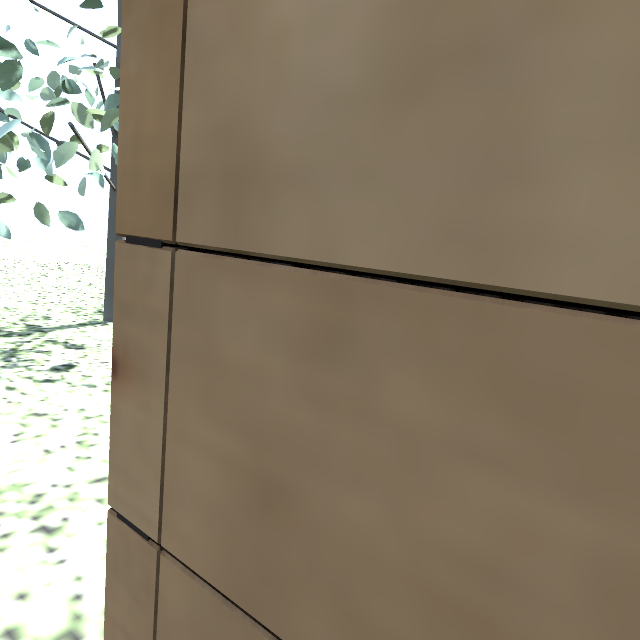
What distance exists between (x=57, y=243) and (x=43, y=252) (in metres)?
4.901

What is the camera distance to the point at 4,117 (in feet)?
17.349

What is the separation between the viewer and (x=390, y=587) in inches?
12.42

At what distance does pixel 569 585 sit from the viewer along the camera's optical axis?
0.248 m

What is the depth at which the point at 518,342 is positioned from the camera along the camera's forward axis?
25.5 cm

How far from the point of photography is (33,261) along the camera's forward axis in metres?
11.279

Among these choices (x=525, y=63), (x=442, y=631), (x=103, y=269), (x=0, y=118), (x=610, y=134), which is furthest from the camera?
(x=103, y=269)

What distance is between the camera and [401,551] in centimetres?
30.8

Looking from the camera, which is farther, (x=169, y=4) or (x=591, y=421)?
(x=169, y=4)

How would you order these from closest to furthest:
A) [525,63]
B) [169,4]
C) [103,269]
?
1. [525,63]
2. [169,4]
3. [103,269]

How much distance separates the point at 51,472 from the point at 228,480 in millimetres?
2298

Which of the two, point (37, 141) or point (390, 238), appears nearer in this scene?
point (390, 238)

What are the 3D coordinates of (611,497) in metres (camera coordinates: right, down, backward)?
(0.139, 0.085, -0.234)

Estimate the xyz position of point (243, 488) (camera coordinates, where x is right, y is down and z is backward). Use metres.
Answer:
(-0.062, 0.137, -0.397)

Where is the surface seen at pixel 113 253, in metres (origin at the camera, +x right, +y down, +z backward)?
(-2.336, -0.752, -5.537)

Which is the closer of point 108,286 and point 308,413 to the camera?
point 308,413

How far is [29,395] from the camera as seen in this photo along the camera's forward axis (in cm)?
320.4

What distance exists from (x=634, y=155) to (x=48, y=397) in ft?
11.791

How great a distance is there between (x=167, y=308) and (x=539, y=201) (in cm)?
32.2

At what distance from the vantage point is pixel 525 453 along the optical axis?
257mm

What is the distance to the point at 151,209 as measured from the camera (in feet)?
1.470

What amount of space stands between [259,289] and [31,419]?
3023 mm

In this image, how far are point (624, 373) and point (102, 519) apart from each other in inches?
85.43
